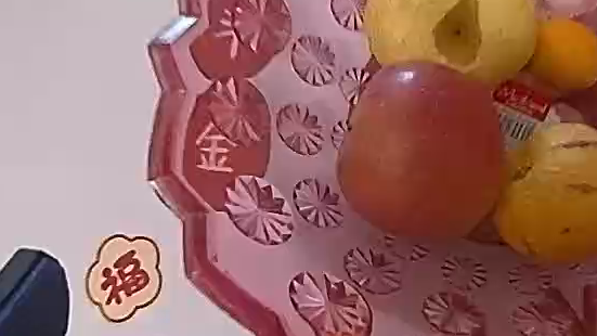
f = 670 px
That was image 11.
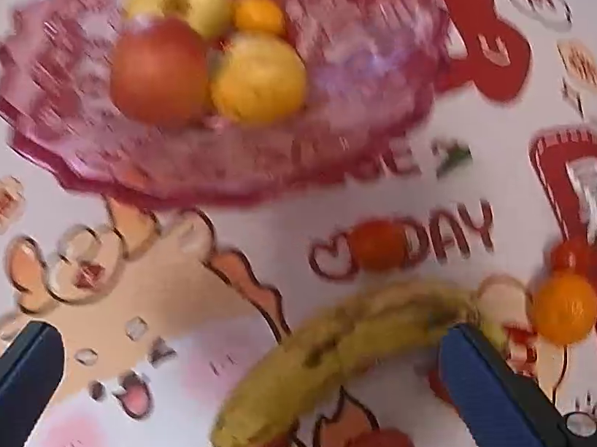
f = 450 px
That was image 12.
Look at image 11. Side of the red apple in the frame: right.
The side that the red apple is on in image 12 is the left.
